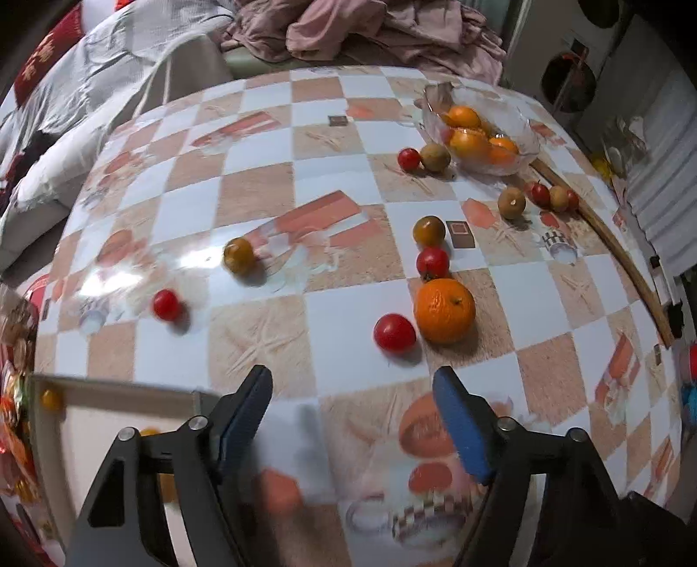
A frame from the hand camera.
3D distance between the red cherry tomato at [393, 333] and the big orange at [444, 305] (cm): 3.1
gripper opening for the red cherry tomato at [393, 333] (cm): 2.4
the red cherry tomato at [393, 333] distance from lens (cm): 14.2
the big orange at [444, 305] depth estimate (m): 0.137
